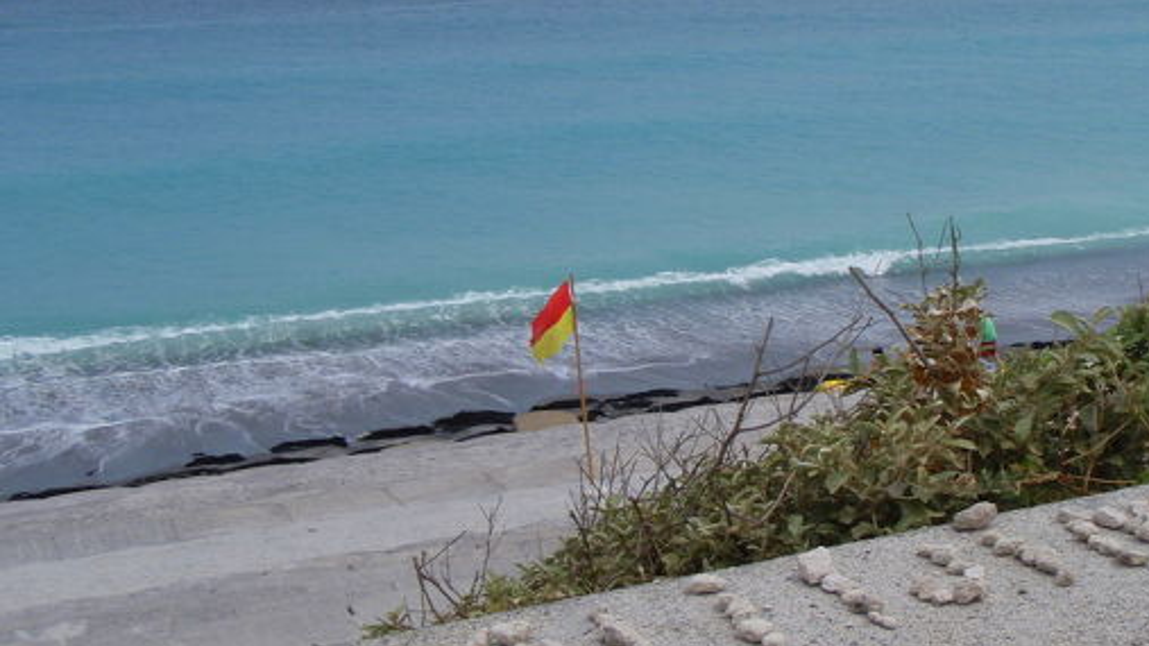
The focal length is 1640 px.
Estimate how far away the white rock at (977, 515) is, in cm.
448.4
